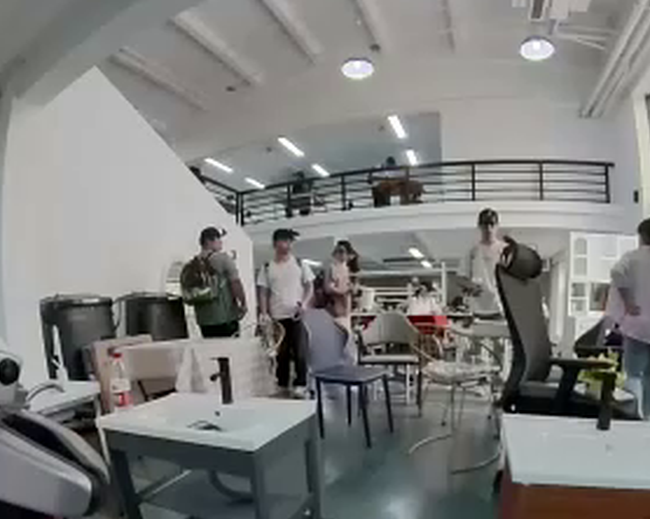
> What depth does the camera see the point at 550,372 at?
That's 1629mm.
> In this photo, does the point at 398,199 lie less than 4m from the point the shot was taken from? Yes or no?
no
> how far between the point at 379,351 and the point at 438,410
Somewhere around 697mm.
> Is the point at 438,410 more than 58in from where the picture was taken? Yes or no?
yes
